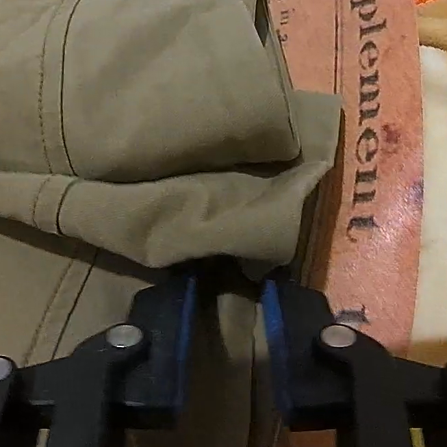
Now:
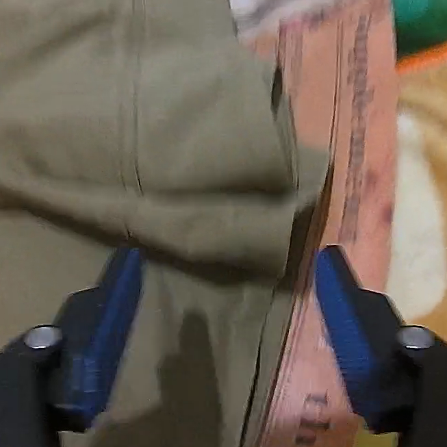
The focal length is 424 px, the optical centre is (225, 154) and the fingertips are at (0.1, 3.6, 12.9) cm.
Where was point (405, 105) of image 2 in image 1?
[430, 40]
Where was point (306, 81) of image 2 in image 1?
[299, 16]
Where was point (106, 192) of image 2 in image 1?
[28, 175]
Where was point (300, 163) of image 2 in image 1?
[301, 122]
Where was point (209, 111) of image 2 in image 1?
[167, 52]
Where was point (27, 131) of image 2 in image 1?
out of view
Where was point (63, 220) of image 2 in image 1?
out of view
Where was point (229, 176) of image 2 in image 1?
[198, 142]
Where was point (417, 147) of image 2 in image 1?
out of view
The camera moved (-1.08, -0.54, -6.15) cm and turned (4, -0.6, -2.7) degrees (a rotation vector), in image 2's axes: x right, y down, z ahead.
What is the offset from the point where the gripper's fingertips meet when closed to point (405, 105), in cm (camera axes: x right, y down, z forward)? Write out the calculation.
In image 1: (430, 40)
Lens distortion: too large to triangulate
Depth by eye: about 22.3 cm
Right of the camera: about 10.2 cm
Down from the camera: about -2.8 cm
Offset = (right, down, depth) - fingertips = (10.2, -2.8, 22.3) - (0.1, 3.6, 12.9) = (10.1, -6.4, 9.4) cm
Between the fingers? no
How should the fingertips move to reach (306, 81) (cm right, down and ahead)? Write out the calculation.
In image 1: (299, 16)
Lens distortion: too large to triangulate
Depth by eye: about 25.1 cm
Right of the camera = (x - centre x) * depth / focal length = (306 - 225) * 25.1 / 424 = 4.8 cm
Down from the camera = (y - centre y) * depth / focal length = (81 - 154) * 25.1 / 424 = -4.3 cm
Offset = (right, down, depth) - fingertips = (4.8, -4.3, 25.1) - (0.1, 3.6, 12.9) = (4.7, -7.9, 12.2) cm
Between the fingers? no
